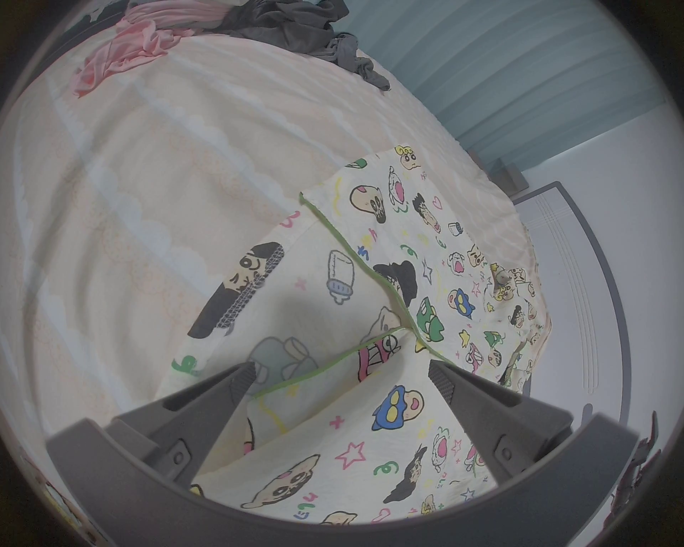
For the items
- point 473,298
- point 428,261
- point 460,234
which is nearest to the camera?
point 428,261

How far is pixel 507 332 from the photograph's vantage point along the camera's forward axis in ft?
0.910

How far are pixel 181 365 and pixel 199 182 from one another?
0.348 feet

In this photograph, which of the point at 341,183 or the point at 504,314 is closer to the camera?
the point at 341,183

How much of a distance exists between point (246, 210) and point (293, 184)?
0.042m

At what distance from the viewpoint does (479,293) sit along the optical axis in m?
0.251

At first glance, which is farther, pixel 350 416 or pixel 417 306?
pixel 417 306

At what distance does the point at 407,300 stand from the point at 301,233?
9.8 cm

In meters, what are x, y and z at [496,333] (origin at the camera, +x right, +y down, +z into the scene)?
(0.269, 0.105, 0.251)

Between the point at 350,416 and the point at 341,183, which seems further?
the point at 341,183

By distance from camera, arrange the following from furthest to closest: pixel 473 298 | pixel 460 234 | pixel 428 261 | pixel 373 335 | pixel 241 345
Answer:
pixel 460 234 → pixel 473 298 → pixel 428 261 → pixel 373 335 → pixel 241 345

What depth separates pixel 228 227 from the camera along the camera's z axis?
97 mm

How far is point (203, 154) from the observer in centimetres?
9.5

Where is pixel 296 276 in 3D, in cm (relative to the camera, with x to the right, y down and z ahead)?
(-2.6, 0.2, 11.0)

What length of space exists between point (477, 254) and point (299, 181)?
1.031 ft

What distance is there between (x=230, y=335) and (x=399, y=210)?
194 mm

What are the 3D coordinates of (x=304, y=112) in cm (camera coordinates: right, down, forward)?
(-4.0, -17.8, 16.1)

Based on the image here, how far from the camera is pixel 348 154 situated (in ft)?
0.572

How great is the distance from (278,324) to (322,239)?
6.3 cm

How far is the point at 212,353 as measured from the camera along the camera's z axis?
0.251 ft

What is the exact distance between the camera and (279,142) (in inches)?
5.20

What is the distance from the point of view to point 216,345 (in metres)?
0.078

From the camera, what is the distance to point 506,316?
0.287 m
